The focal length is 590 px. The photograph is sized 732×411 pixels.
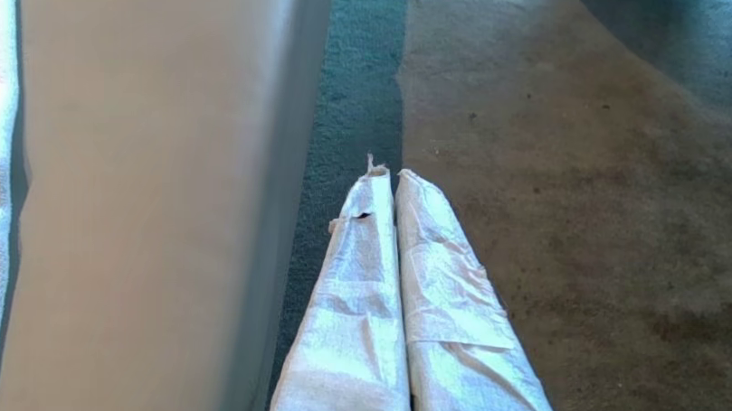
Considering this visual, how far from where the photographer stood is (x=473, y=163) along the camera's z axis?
2.898 feet

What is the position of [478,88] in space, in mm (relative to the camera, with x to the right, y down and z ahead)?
(180, -189, 965)

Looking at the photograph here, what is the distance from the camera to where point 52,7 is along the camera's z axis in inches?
15.33

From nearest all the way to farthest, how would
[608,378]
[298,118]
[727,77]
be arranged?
[298,118] < [608,378] < [727,77]

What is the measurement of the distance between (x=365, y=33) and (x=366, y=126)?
0.205 metres

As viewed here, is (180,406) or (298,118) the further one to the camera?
(298,118)

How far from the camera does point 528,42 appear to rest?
102.6 cm

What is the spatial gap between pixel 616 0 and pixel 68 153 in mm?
1043

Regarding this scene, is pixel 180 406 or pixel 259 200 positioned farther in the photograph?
pixel 259 200

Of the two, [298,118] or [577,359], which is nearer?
[298,118]

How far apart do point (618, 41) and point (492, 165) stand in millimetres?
368

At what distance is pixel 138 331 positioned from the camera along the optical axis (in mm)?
292

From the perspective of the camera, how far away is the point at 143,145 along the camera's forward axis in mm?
344

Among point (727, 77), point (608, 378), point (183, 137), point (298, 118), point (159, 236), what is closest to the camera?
point (159, 236)

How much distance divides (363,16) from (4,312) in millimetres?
869

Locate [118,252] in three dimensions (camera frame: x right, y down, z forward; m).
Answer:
(-0.133, 0.026, 0.309)

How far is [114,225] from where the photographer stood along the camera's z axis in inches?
12.44

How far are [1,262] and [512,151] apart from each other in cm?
74.1

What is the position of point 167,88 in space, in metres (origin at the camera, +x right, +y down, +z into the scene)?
(-0.126, -0.074, 0.369)

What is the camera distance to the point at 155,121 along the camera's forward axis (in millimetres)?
354

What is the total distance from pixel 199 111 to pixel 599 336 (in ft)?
1.960

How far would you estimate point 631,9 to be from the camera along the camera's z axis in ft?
3.543

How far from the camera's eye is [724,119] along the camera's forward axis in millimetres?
949
